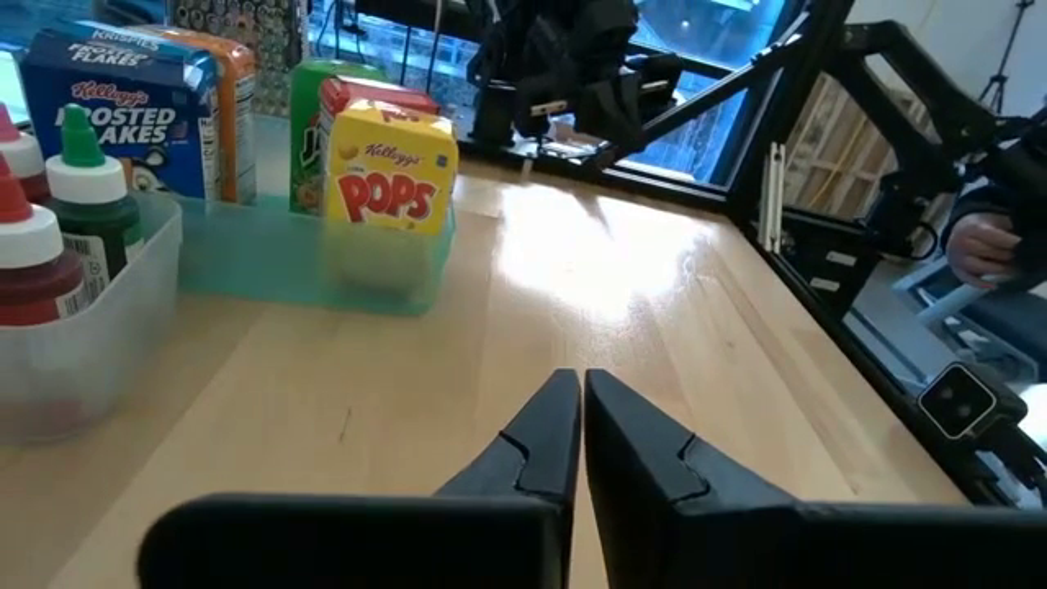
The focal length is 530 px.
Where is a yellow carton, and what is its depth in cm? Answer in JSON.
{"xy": [390, 146], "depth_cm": 31.9}
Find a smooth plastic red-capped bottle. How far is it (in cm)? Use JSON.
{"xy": [41, 269], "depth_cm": 19.9}
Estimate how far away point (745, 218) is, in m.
0.740
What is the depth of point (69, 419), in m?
0.226
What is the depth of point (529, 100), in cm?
52.0
